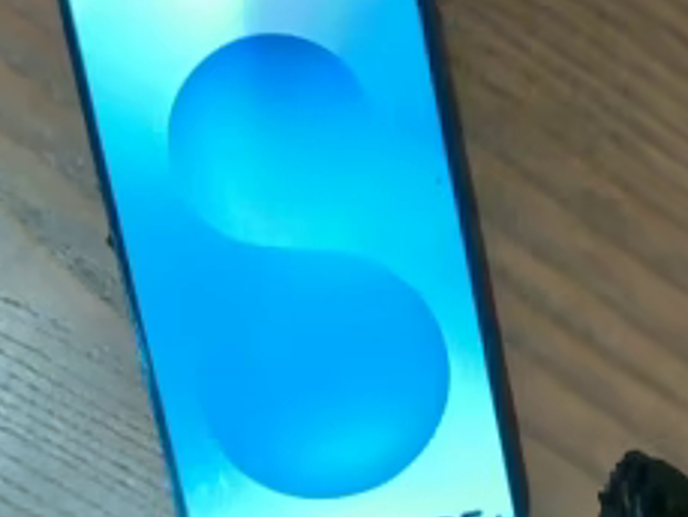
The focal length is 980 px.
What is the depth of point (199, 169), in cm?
20.8
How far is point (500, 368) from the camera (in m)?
0.218
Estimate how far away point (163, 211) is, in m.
0.209
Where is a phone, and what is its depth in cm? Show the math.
Pixel: (247, 7)
Opposite edges: (127, 289), (471, 220)
Size in pixels = sqrt((471 - 127)^2 + (289 - 220)^2) = 351 px
Actual size ≈ 7.5 cm
Distance = focal length * actual size / size in pixels = 980 * 7.5 / 351 = 20.9 cm
